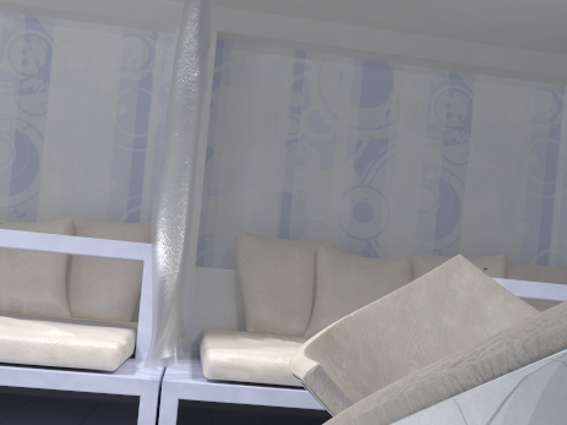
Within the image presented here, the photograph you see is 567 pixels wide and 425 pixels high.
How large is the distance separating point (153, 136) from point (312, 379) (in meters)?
3.62

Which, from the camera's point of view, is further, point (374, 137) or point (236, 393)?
point (374, 137)

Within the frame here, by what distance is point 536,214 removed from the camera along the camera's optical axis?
585cm

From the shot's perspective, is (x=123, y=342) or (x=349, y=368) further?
(x=123, y=342)

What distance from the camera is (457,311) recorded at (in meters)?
2.86

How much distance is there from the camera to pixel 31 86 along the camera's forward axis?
5.68 m

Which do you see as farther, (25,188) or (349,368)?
(25,188)

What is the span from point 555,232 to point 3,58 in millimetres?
3016

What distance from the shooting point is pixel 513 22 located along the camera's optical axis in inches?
205

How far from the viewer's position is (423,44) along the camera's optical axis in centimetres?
566

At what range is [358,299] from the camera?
533 centimetres

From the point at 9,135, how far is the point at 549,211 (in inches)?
112

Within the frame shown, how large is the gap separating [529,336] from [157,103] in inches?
201

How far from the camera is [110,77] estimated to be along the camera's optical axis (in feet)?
18.7

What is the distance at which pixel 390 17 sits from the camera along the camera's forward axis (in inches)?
212

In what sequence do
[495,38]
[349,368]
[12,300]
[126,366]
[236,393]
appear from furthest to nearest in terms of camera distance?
1. [495,38]
2. [12,300]
3. [126,366]
4. [236,393]
5. [349,368]

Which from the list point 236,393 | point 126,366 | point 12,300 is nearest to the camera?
point 236,393

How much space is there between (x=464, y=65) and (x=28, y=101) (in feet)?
7.33

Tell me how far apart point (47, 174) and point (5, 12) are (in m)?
0.83

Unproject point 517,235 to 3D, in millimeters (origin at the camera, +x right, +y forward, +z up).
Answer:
(1272, 5839, -124)

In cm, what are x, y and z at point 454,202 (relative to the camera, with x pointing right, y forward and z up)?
(92, 582, 5)

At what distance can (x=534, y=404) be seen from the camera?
0.74m

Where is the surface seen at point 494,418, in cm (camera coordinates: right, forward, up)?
(15, 77, -15)
